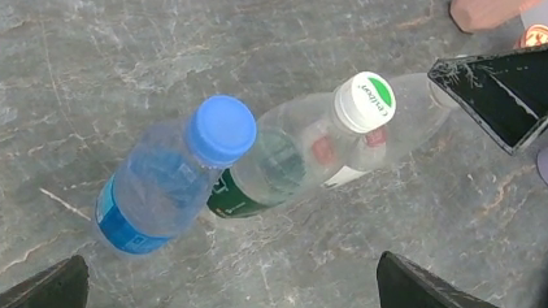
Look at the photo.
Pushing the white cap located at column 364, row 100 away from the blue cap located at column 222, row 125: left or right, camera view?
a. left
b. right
b. right

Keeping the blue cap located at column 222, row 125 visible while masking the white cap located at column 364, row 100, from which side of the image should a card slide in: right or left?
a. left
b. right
b. right

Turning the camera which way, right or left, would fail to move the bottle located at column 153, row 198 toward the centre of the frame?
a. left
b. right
b. right

